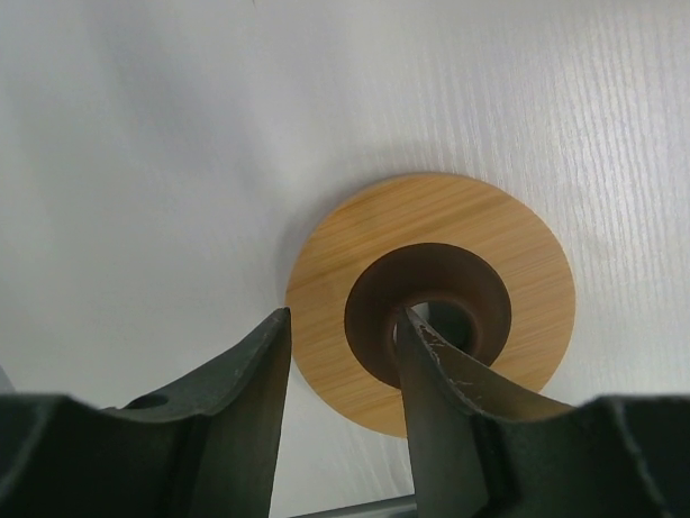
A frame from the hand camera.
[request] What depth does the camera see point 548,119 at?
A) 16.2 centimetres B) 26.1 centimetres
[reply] A
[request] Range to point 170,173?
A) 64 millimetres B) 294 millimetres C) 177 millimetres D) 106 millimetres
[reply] C
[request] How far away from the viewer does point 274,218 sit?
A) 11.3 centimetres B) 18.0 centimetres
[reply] B
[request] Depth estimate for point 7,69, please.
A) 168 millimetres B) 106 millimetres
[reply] A
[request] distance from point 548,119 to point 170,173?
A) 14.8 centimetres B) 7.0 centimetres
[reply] A
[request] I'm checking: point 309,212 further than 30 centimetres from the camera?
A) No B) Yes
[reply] A
